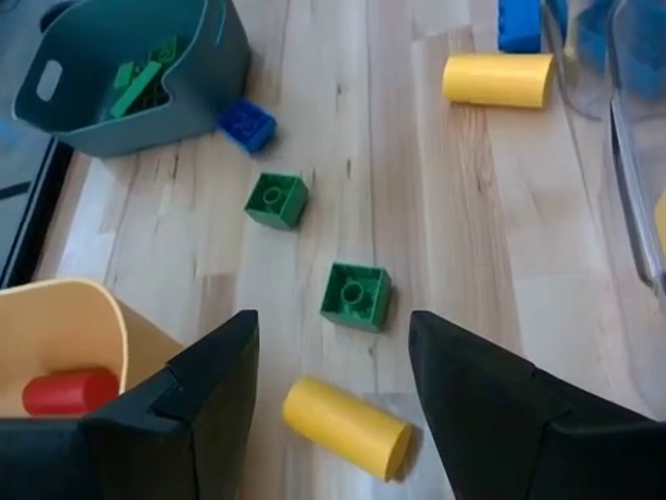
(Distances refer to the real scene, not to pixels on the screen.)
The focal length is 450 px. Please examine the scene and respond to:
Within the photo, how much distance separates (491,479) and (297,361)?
209 millimetres

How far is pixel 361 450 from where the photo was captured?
21.5 cm

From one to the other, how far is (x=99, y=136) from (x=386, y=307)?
30.3 cm

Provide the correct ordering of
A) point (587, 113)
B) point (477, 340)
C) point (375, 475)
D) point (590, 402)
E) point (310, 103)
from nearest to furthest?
point (590, 402), point (477, 340), point (375, 475), point (587, 113), point (310, 103)

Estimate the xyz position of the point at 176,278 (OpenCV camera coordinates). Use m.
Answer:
(-0.121, 0.022, 0.338)

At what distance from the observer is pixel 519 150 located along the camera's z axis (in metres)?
0.285

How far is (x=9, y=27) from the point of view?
10.688ft

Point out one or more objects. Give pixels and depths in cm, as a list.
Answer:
- green square block [355, 295]: 26.6 cm
- yellow cylinder [344, 425]: 22.1 cm

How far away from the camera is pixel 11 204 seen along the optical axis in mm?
2180

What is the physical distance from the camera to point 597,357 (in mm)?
223

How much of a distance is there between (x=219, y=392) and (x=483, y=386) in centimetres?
4.2

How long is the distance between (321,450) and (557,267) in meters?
0.161

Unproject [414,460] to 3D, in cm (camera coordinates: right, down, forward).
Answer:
(4.1, 10.6, 22.9)

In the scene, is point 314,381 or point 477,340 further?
point 314,381

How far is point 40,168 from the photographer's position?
0.443m

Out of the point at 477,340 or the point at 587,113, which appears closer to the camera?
the point at 477,340

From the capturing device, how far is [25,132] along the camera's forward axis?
97.17 inches

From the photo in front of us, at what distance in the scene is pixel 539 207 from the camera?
265 mm
